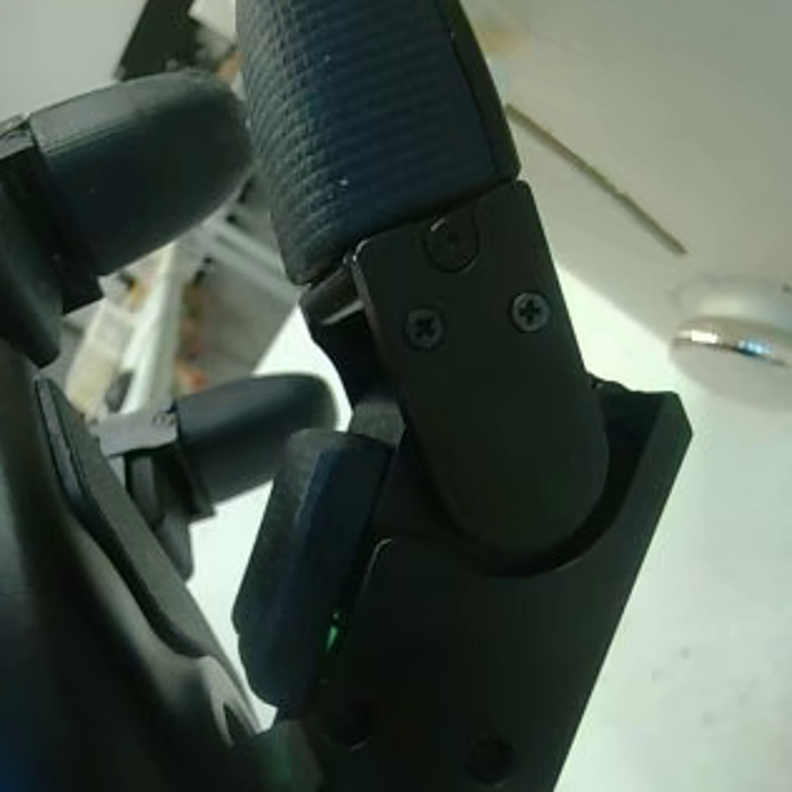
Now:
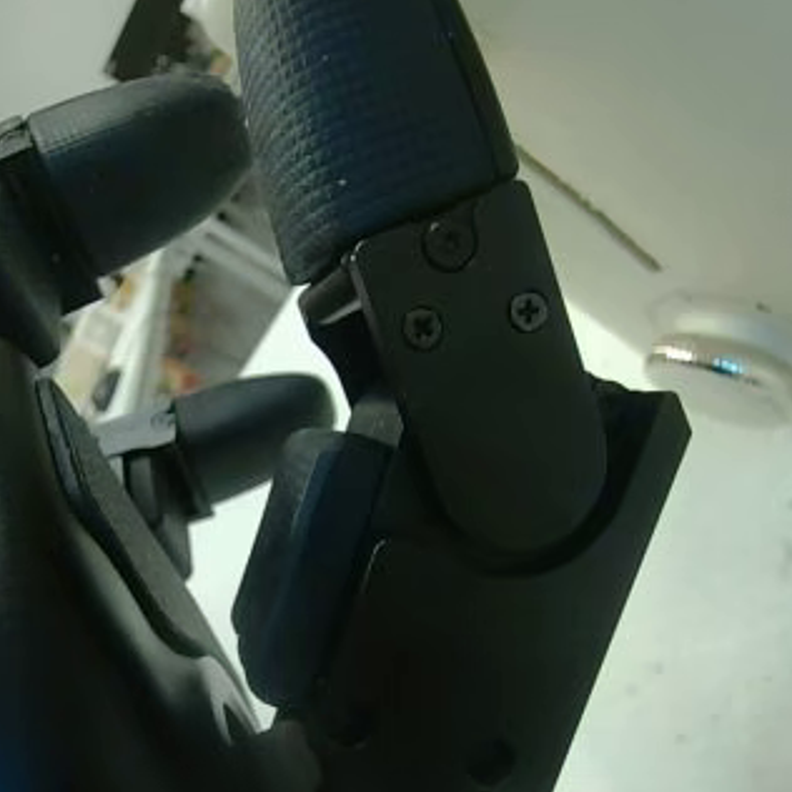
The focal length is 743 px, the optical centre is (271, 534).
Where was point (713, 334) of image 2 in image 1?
[738, 317]
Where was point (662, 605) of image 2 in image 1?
[687, 590]
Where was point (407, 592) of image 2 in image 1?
moved
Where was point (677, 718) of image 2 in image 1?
[703, 701]
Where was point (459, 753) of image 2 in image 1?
on the gripper
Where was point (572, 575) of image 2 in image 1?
on the gripper
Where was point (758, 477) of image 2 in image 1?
[782, 461]
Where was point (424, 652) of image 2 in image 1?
moved
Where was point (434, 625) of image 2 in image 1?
moved
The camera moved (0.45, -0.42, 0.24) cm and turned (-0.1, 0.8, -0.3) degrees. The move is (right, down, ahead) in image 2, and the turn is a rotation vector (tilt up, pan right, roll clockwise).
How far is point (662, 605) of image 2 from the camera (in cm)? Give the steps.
Match in image 1: (687, 590)
Lens distortion: small
Without the rotation = (687, 590) rotated by (0.1, -0.8, 0.3) degrees = (673, 590)
Shift in y = 590 - 605 = -15 px
Pixels from centre = 590 - 534 = 56 px
Depth = (focal length × move down - pixels from centre × move ahead) / shift = (743 × (-0.42) - 56 × 0.24) / (-15) = (-312.06 - 13.44) / (-15) = -325.5 / (-15) = 21.7 cm
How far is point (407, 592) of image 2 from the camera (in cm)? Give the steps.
Match in image 1: it moved, so can't triangulate
Depth ≈ 7.7 cm
